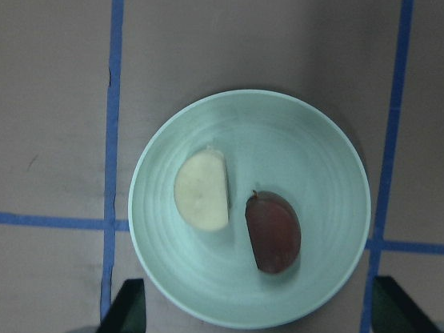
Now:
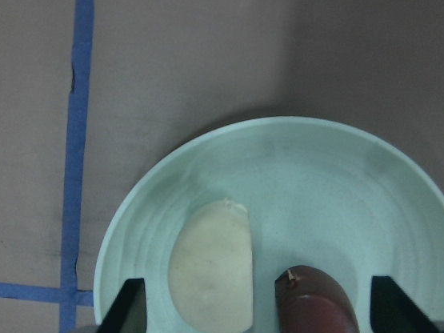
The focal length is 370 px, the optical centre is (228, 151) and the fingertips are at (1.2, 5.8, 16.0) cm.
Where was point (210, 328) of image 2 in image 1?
[201, 225]
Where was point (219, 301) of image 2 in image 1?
[206, 206]
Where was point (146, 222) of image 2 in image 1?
[159, 167]
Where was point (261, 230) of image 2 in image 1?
[235, 169]
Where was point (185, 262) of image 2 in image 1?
[183, 181]
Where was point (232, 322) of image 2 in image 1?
[214, 220]
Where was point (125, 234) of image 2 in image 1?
[146, 174]
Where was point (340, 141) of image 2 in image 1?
[278, 104]
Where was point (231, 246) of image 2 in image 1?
[211, 170]
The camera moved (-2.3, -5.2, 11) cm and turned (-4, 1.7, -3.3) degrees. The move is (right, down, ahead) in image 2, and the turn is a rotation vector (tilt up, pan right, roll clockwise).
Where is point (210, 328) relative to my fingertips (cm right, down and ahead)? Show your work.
Same point in image 1: (201, 225)
Lens distortion: small
With the camera's turn undone = (201, 225) rotated by (4, -1.7, 3.3) degrees = (187, 197)
Shift in y = 197 - 328 = -131 px
Pixels from centre = 197 - 151 = 46 px
Depth = (focal length * move down - pixels from centre * move ahead) / shift = (370 * (-5.2) - 46 * 11) / (-131) = (-1924 - 506) / (-131) = -2430 / (-131) = 18.5 cm
Right of the camera = (x - centre x) * depth / focal length = (210 - 228) * 18.5 / 370 = -0.9 cm
Down from the camera = (y - centre y) * depth / focal length = (328 - 151) * 18.5 / 370 = 8.8 cm
From the fingertips = (right, down, depth) - fingertips = (-0.9, 8.8, 18.5) - (1.2, 5.8, 16.0) = (-2.1, 3.0, 2.5) cm
Between the fingers? no
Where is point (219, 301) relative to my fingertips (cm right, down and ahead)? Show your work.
Same point in image 1: (206, 206)
Lens distortion: small
With the camera's turn undone = (206, 206) rotated by (4, -1.7, 3.3) degrees = (193, 178)
Shift in y = 178 - 301 = -123 px
Pixels from centre = 178 - 151 = 27 px
Depth = (focal length * move down - pixels from centre * move ahead) / shift = (370 * (-5.2) - 27 * 11) / (-123) = (-1924 - 297) / (-123) = -2221 / (-123) = 18.1 cm
Right of the camera = (x - centre x) * depth / focal length = (219 - 228) * 18.1 / 370 = -0.4 cm
Down from the camera = (y - centre y) * depth / focal length = (301 - 151) * 18.1 / 370 = 7.3 cm
From the fingertips = (right, down, depth) - fingertips = (-0.4, 7.3, 18.1) - (1.2, 5.8, 16.0) = (-1.6, 1.5, 2.1) cm
Between the fingers? no
